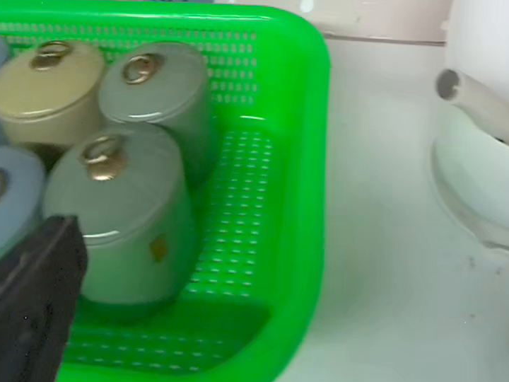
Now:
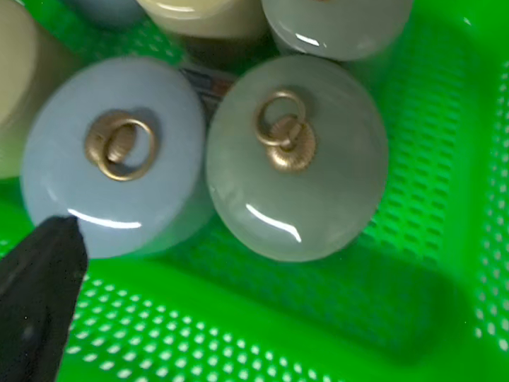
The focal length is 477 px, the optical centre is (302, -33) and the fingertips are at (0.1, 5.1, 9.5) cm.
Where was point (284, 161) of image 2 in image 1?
[101, 175]
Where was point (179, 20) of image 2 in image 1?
[32, 124]
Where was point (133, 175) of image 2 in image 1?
out of view
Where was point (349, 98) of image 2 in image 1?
[153, 135]
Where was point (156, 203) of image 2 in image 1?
[1, 224]
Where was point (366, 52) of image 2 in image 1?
[170, 114]
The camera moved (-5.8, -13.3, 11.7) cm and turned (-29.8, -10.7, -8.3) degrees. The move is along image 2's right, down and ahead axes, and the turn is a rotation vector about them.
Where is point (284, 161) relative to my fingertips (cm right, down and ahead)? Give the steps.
Match in image 1: (101, 175)
Lens distortion: small
Corrected for the turn = (101, 175) rotated by (29.8, 10.7, 8.3) degrees = (203, -110)
Disparity in y = -110 - 161 = -271 px
Pixels from centre = -110 - (-33) = -77 px
Depth = (focal length * move down - pixels from centre * move ahead) / disparity = (477 * (-13.3) - (-77) * 11.7) / (-271) = (-6344.1 - (-900.9)) / (-271) = -5443.2 / (-271) = 20.1 cm
Right of the camera: about -0.8 cm
Down from the camera: about 7.6 cm
From the fingertips = (right, down, depth) - fingertips = (-0.8, 7.6, 20.1) - (0.1, 5.1, 9.5) = (-0.9, 2.5, 10.6) cm
Is that point where the fingertips would close? no
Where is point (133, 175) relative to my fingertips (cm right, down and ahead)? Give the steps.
Match in image 1: out of view, so can't triangulate
Depth: about 19.7 cm
Right of the camera: about -7.0 cm
Down from the camera: about 8.0 cm
From the fingertips = (right, down, depth) - fingertips = (-7.0, 8.0, 19.7) - (0.1, 5.1, 9.5) = (-7.1, 2.9, 10.2) cm
Is that point where the fingertips would close? no
